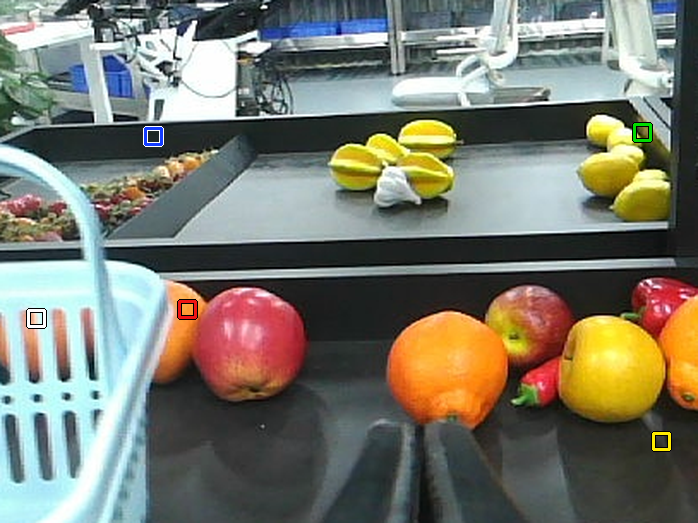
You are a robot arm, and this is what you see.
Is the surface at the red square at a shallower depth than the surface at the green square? yes
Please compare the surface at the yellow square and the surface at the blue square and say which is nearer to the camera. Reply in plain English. The nearer one is the surface at the yellow square.
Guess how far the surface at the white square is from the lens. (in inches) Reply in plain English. 20.7 in.
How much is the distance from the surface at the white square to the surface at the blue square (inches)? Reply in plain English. Straight line: 48.5 in.
